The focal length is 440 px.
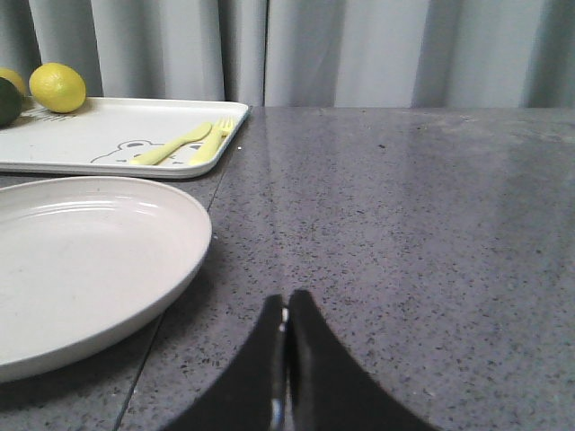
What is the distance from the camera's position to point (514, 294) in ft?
0.859

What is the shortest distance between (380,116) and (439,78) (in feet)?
0.457

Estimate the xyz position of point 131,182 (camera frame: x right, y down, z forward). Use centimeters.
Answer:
(-11.8, -1.7, 34.3)

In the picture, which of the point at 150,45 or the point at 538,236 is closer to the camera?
the point at 538,236

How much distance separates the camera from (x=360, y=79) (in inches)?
27.08

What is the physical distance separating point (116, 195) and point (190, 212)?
0.250 feet

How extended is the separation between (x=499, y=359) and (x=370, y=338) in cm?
6.1

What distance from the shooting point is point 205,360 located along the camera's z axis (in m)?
0.214

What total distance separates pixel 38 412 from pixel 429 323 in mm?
190

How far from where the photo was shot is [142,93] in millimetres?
710

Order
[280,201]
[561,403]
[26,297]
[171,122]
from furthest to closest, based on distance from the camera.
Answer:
[171,122] > [280,201] > [26,297] > [561,403]

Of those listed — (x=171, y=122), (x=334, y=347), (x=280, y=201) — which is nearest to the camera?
(x=334, y=347)

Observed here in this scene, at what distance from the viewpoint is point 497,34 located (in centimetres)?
65.1

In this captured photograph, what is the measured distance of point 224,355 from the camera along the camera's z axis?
0.217 m

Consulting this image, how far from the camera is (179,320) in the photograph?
9.45 inches

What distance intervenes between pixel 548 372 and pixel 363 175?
0.249 metres

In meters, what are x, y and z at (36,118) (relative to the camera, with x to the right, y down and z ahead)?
(-0.328, -0.114, 0.589)

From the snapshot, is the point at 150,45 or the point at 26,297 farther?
the point at 150,45

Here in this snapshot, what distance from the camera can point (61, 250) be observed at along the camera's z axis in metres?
0.299

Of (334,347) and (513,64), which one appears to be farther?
(513,64)

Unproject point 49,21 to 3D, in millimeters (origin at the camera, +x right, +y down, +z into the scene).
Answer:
(-348, -273, 661)

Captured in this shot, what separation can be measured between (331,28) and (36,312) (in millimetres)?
568

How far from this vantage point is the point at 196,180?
414 mm
